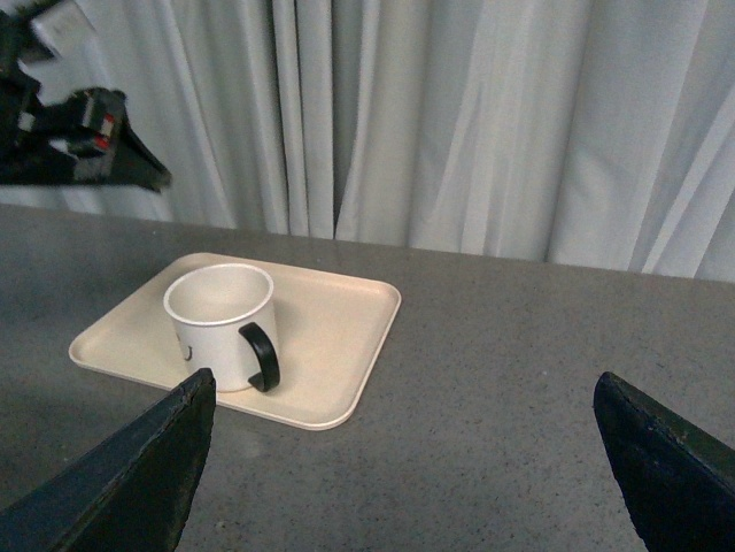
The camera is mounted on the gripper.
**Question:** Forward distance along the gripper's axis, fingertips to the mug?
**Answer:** 30.8 centimeters

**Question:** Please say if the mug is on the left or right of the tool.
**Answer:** left

